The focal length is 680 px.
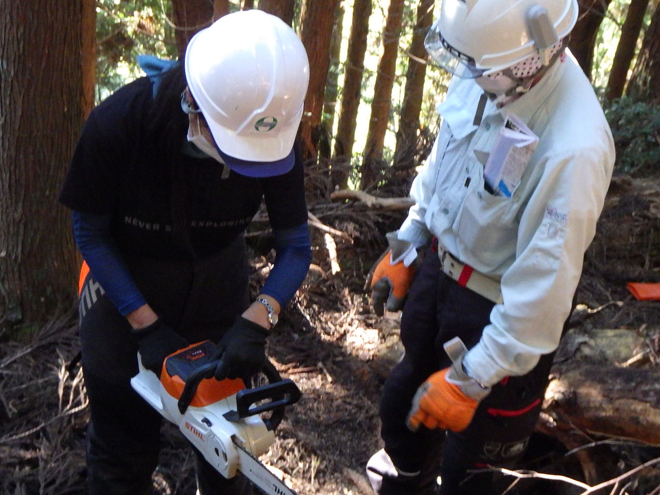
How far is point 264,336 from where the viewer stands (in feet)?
6.99

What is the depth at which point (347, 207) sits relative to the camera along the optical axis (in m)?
4.75

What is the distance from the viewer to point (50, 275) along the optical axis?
3554 millimetres

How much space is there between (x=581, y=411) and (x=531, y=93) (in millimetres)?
1295

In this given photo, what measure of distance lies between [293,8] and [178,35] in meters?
1.63

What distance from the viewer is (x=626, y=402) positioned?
2.48 m

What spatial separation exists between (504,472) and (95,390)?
130cm

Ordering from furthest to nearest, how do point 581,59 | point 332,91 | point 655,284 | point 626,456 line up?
point 332,91, point 581,59, point 655,284, point 626,456

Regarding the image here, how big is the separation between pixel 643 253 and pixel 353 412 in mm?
2399

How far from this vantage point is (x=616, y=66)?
28.4ft

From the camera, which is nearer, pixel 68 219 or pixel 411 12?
pixel 68 219

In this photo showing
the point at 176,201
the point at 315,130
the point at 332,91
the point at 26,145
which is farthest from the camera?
the point at 332,91

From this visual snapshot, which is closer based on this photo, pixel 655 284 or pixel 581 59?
pixel 655 284

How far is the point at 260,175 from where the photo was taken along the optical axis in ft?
6.32

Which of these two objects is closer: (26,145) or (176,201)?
(176,201)

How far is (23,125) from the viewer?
329 cm

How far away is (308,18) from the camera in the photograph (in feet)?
19.8

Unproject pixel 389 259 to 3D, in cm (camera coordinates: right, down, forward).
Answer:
(24, 5, 270)

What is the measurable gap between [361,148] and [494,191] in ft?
44.6

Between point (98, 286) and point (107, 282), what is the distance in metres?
0.20

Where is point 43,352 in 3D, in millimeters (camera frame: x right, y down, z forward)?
(-1446, 533, 3480)

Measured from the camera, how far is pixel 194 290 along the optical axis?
224cm

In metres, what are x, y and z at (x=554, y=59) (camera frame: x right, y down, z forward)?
(0.66, -0.55, 1.95)
